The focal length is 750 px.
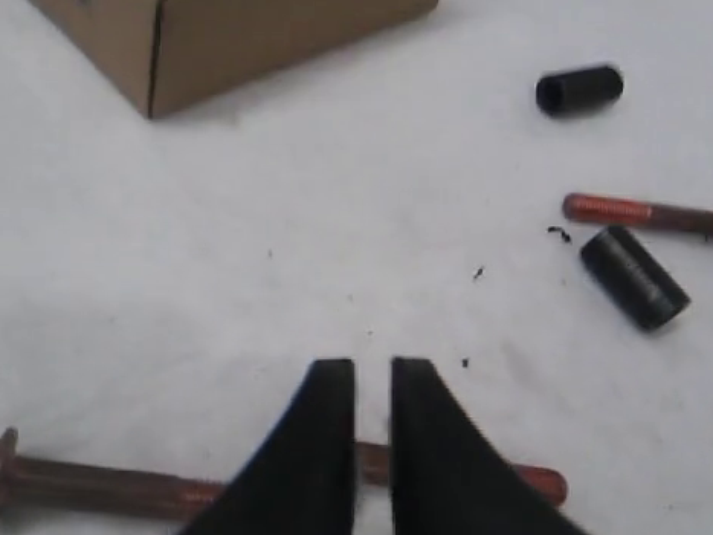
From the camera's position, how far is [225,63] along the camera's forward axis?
9.57 inches

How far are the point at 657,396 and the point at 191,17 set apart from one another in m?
0.178

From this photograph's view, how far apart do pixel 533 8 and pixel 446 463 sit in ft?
1.005

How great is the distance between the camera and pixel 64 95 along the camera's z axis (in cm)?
23.6

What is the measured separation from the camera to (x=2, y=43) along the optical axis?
9.52 inches

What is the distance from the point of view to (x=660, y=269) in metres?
0.241

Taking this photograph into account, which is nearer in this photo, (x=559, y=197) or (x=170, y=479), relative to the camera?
(x=170, y=479)

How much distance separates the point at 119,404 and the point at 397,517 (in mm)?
99

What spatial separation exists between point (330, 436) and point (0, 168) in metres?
0.163

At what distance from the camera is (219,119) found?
9.79 inches

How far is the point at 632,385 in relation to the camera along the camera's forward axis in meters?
0.230

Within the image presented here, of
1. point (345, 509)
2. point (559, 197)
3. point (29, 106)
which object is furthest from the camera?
point (559, 197)

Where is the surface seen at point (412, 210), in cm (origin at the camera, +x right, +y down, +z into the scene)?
(1.9, -1.9, 24.9)

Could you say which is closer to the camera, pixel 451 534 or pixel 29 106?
pixel 451 534

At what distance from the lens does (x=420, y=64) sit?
297mm

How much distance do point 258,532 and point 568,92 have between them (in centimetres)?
25.4

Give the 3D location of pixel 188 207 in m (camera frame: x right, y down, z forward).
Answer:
(-0.050, -0.018, 0.224)

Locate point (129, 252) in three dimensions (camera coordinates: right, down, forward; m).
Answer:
(-0.063, -0.004, 0.209)

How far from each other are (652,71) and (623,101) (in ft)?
0.117

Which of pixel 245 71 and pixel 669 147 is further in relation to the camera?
pixel 669 147

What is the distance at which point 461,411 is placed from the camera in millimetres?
99

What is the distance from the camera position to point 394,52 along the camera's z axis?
11.71 inches

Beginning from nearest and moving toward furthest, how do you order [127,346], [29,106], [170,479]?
[170,479]
[127,346]
[29,106]
